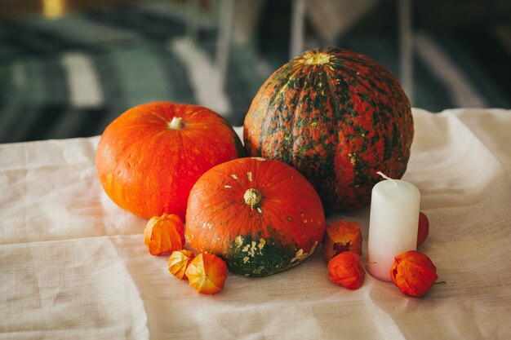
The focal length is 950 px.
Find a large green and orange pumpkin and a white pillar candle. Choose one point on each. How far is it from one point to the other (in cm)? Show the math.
Large green and orange pumpkin: pixel (333, 123), depth ≈ 113.4 cm
White pillar candle: pixel (391, 224), depth ≈ 105.7 cm
Difference in the image plane ≈ 13.0 cm
Depth difference = 113.4 − 105.7 = 7.7 cm
Distance = √(difference in the image plane² + depth difference²) = √(13.0² + 7.7²) = 15.1 cm
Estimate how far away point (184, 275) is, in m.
1.070
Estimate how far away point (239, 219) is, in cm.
105.4
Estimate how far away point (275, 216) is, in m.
1.057
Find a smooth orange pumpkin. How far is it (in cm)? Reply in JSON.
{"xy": [161, 156], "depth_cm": 114.7}
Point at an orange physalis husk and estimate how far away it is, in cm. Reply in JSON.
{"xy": [413, 273], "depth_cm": 103.0}
